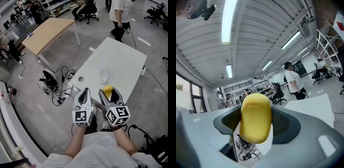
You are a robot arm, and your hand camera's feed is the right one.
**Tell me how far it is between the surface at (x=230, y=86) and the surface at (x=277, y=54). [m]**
4.61 m

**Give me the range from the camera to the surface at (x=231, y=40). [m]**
1.00 m

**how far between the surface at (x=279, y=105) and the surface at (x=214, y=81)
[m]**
3.99 m

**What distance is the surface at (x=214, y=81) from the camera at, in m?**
2.46 m

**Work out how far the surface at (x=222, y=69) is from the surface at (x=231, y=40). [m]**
1.49 m

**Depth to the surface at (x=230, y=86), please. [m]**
4.14 m

